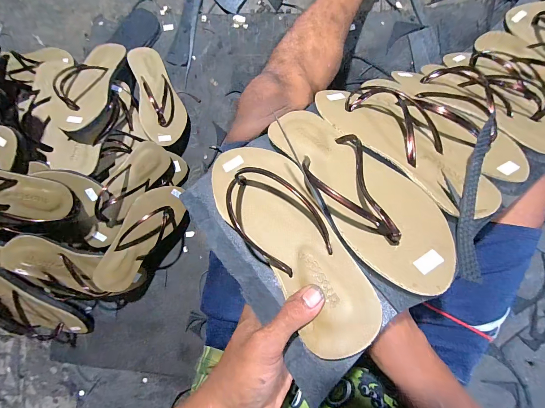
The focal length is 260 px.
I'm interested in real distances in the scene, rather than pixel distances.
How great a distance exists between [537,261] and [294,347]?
59.2 cm

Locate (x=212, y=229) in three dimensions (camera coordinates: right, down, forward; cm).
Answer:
(-6.7, 2.9, 29.5)

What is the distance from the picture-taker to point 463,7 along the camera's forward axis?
1.788ft

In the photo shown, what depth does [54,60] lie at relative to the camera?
1.803 ft

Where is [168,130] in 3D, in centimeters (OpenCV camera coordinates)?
(-22.4, -15.9, 56.8)

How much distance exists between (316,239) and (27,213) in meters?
0.491

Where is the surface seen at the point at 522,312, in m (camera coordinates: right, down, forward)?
(0.497, 0.216, 0.524)

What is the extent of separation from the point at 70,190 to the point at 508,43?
849mm

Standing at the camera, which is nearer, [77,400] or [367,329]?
[367,329]

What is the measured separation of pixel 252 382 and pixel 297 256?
10.5cm

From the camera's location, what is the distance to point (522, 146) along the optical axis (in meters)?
0.312

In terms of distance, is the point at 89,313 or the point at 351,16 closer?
the point at 351,16

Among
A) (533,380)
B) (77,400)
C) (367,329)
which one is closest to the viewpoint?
(367,329)

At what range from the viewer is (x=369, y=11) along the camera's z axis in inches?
22.06

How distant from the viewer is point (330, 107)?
352 millimetres

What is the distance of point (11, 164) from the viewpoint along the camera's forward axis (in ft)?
1.433

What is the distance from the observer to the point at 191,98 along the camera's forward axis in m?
0.602

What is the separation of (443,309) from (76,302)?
67.1cm

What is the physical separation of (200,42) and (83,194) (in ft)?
1.358

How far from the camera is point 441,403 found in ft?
0.793

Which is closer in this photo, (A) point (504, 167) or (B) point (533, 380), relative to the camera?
(A) point (504, 167)

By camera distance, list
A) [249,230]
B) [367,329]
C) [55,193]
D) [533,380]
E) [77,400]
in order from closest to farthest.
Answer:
1. [367,329]
2. [249,230]
3. [55,193]
4. [533,380]
5. [77,400]

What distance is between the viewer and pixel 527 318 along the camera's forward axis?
52.4 centimetres
